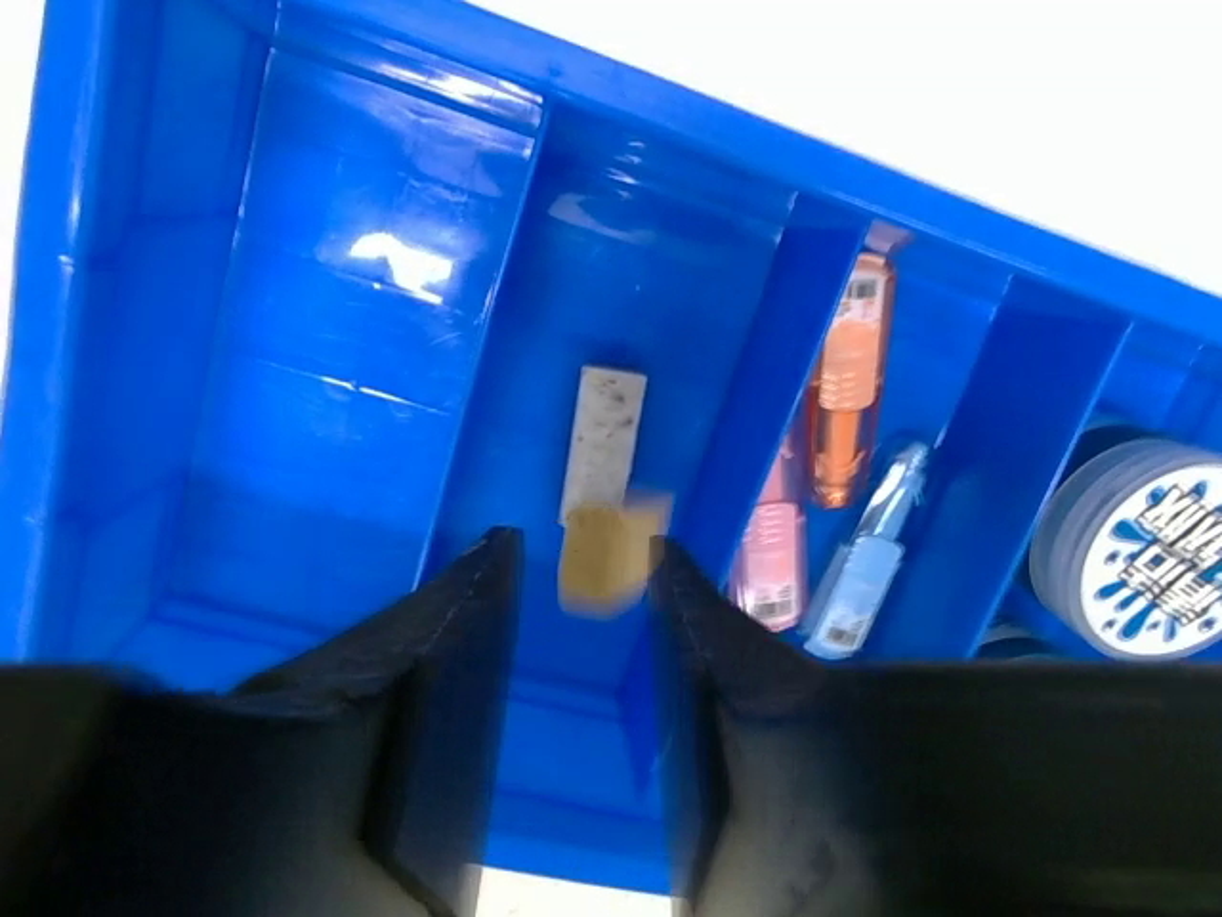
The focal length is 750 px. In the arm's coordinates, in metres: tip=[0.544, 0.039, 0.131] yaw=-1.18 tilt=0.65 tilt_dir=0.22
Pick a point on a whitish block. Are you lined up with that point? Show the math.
Whitish block: at (608, 430)
Where the gripper would land, going straight down: (554, 441)
Gap right in the image ~ 0.017 m
Gap up in the image ~ 0.005 m
Image right, in the arm's axes = (cos(yaw), sin(yaw)) = (cos(-1.18), sin(-1.18)) = (0.381, -0.925)
Image up, in the arm's axes = (-sin(yaw), cos(yaw)) = (0.925, 0.381)
Move = gap right * image right + gap up * image up = 0.017 * (0.381, -0.925) + 0.005 * (0.925, 0.381) = (0.011, -0.014) m
Goal = tip + move = (0.544, 0.039) + (0.011, -0.014) = (0.555, 0.025) m
Length of the move = sqrt(0.011**2 + (-0.014)**2) = 0.018 m
Lined up (within 0.02 m)? 0.018 < 0.02, so yes
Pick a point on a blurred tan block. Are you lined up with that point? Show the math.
Blurred tan block: at (608, 558)
Where the gripper would land, going straight down: (554, 441)
Gap right in the image ~ 0.018 m
Gap up in the image ~ -0.039 m
Image right, in the arm's axes = (cos(yaw), sin(yaw)) = (cos(-1.18), sin(-1.18)) = (0.381, -0.925)
Image up, in the arm's axes = (-sin(yaw), cos(yaw)) = (0.925, 0.381)
Move = gap right * image right + gap up * image up = 0.018 * (0.381, -0.925) + (-0.039) * (0.925, 0.381) = (-0.029, -0.032) m
Goal = tip + move = (0.544, 0.039) + (-0.029, -0.032) = (0.515, 0.007) m
Length of the move = sqrt((-0.029)**2 + (-0.032)**2) = 0.043 m
Lined up (within 0.02 m)? 0.043 >= 0.02, so no
